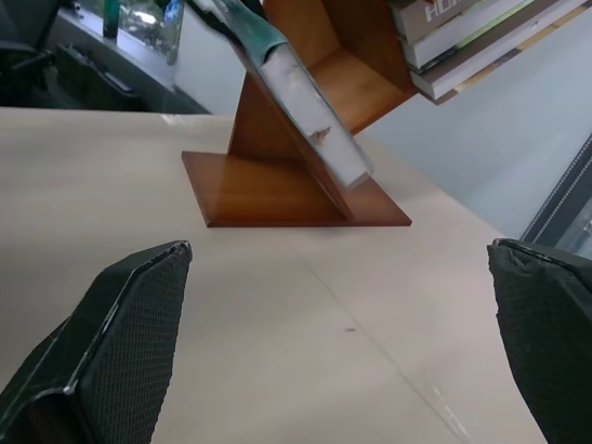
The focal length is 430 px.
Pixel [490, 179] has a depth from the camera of 80.3cm.
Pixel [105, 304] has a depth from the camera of 6.9cm.
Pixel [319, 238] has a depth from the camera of 49.5cm.
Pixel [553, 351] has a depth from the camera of 7.4cm.
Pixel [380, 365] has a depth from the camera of 36.0cm.
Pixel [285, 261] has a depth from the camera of 44.5cm.
